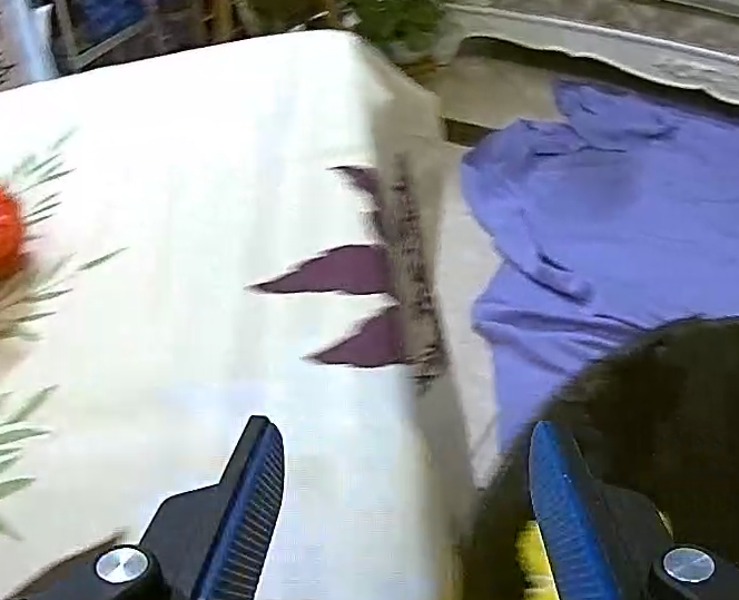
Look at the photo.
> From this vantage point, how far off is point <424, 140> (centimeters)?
51.0
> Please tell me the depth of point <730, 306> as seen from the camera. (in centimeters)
103.7
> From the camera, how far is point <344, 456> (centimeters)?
19.5
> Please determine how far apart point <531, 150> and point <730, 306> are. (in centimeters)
58.6
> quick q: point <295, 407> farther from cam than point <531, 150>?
nope
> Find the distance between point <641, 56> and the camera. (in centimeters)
149.2
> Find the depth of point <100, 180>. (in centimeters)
33.2
